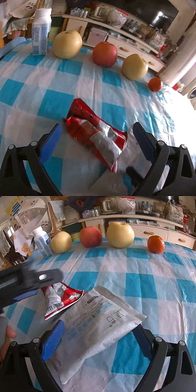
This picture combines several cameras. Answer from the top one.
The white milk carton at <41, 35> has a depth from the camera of 0.153m.
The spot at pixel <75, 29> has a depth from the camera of 0.900m.
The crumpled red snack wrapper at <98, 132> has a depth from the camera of 0.117m.
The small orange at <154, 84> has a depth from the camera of 0.269m.
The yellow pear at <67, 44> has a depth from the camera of 0.181m.
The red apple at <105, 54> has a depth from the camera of 0.220m.
